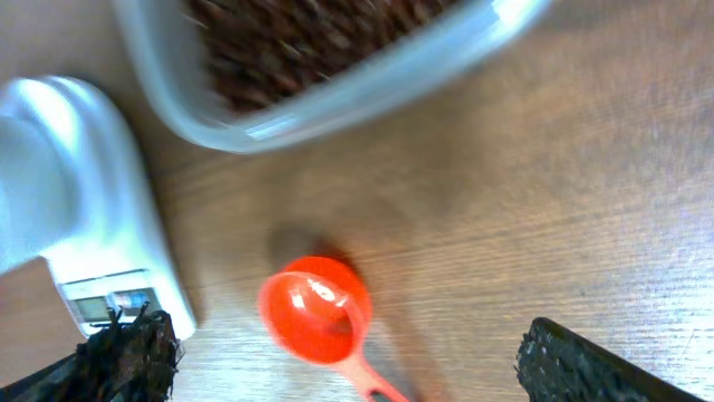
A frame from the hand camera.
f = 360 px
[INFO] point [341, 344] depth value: 19.8 cm
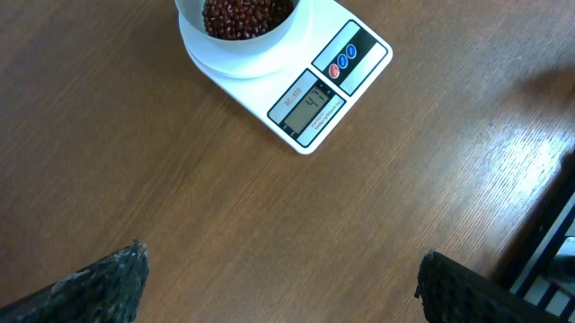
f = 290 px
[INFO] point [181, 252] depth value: 31.3 cm
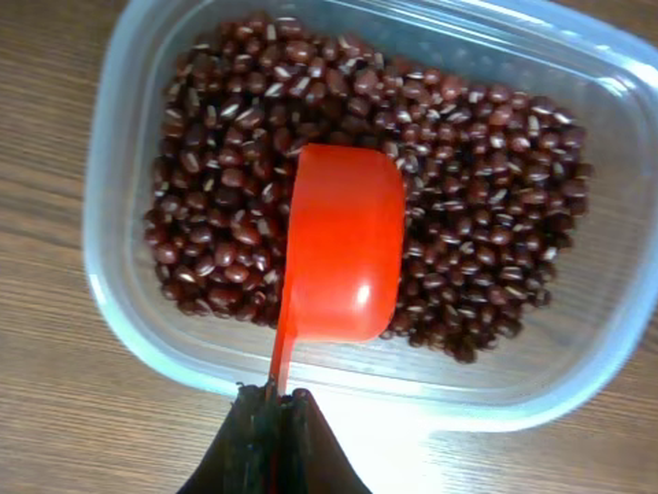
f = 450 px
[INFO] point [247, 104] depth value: 13.3 cm
